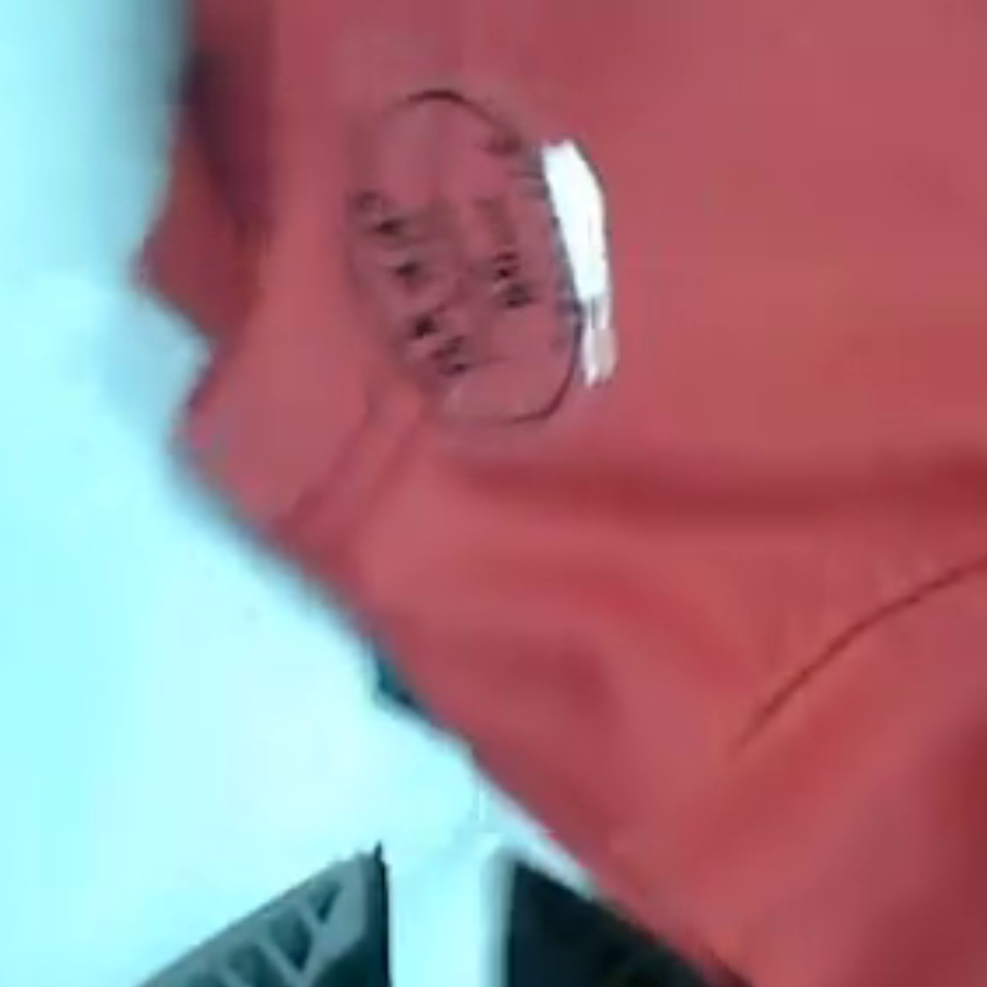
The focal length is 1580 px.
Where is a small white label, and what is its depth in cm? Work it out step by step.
Location: (575, 260)
Endpoints: (564, 141), (608, 371)
Size in the image = sqrt((608 - 564)^2 + (371 - 141)^2) = 234 px
Physical size: about 2.8 cm
Depth = focal length * physical size / size in the image = 1580 * 2.8 / 234 = 18.9 cm
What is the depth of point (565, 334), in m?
0.193
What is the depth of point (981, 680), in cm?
21.4
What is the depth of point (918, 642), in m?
0.212
